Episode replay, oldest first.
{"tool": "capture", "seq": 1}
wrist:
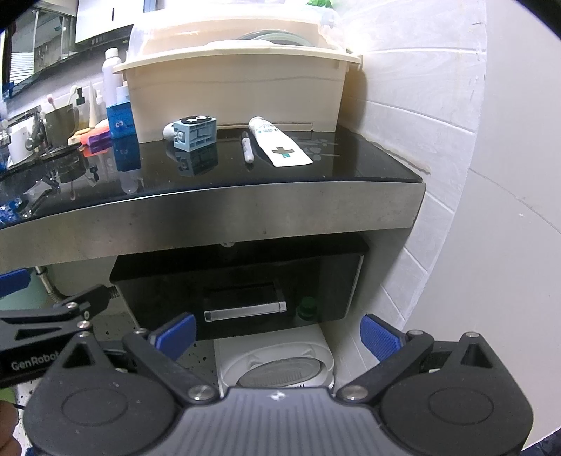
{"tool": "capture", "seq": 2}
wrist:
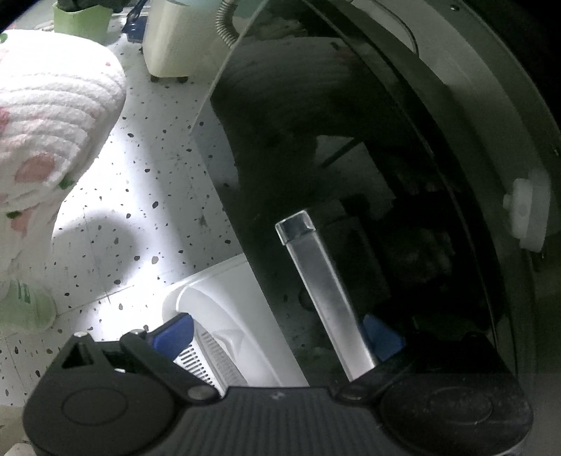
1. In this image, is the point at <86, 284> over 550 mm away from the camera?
no
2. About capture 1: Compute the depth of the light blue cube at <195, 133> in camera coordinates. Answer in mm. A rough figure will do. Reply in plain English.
From the lens, the light blue cube at <195, 133> is about 320 mm away.
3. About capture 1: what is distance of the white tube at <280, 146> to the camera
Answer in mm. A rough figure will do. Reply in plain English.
The white tube at <280, 146> appears at a camera distance of 322 mm.
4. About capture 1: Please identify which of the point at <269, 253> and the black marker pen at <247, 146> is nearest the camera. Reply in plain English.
Between the point at <269, 253> and the black marker pen at <247, 146>, the one more in the foreground is the black marker pen at <247, 146>.
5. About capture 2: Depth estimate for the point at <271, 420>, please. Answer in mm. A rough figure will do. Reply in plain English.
The distance between the lens and the point at <271, 420> is 49 mm.
